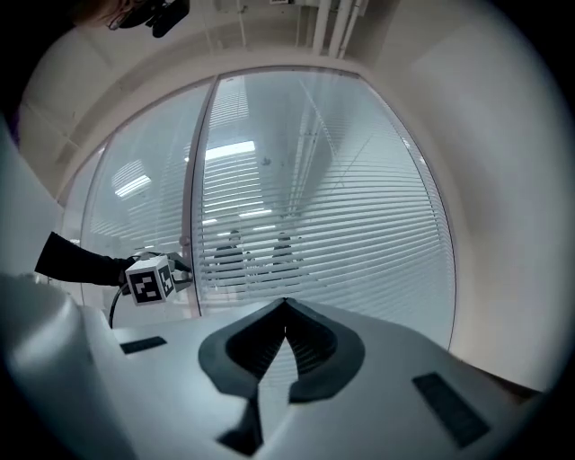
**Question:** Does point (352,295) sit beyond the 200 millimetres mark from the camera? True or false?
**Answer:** True.

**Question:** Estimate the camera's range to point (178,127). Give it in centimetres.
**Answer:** 49.6 centimetres.

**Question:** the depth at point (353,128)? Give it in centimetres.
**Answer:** 49.0 centimetres.

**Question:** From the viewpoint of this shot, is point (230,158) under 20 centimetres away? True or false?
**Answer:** False.

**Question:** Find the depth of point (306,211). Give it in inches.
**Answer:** 16.2 inches.

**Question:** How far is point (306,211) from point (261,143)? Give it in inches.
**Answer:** 12.6 inches.

